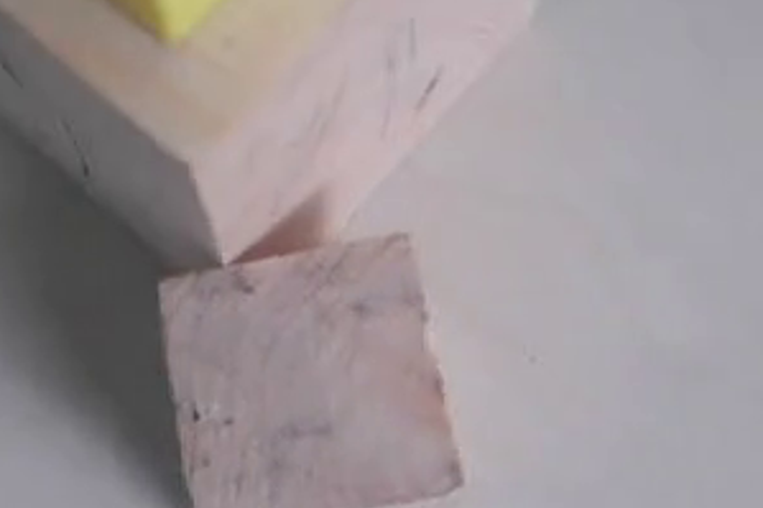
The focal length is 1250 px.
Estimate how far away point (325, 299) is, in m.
0.181
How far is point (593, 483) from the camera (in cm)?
21.2
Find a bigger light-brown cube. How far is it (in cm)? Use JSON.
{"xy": [307, 389], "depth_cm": 17.8}
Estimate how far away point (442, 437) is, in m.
0.175
